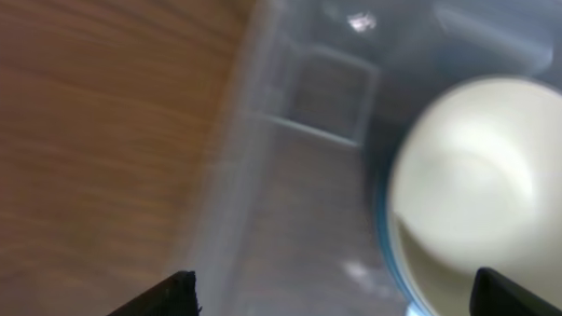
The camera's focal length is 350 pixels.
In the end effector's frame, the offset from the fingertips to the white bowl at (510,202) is 14.6 cm to the right, 7.6 cm down and 16.4 cm forward.
